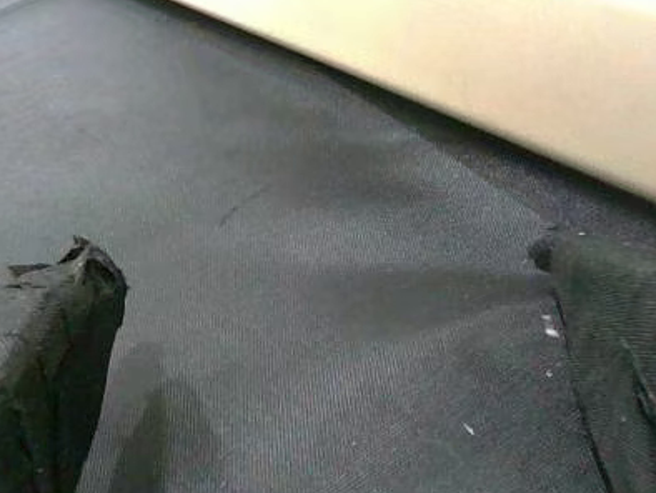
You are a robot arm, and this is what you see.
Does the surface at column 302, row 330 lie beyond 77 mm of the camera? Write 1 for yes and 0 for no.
1
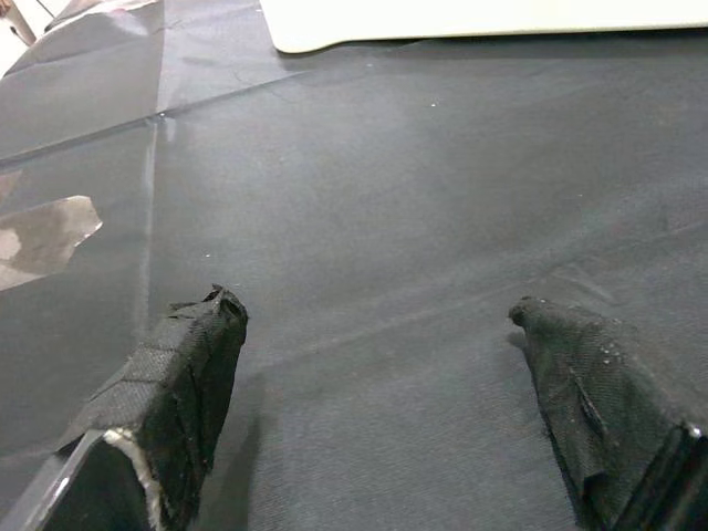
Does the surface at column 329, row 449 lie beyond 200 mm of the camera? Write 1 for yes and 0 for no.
0
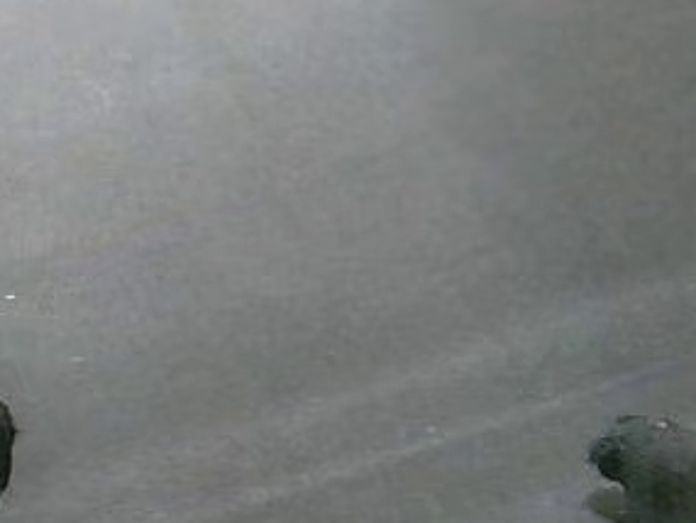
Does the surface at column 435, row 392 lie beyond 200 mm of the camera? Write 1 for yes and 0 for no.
0
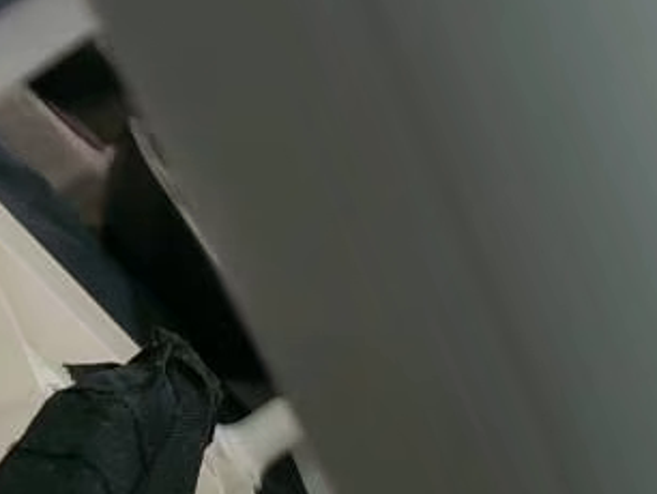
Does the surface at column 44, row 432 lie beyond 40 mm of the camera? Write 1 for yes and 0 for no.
1
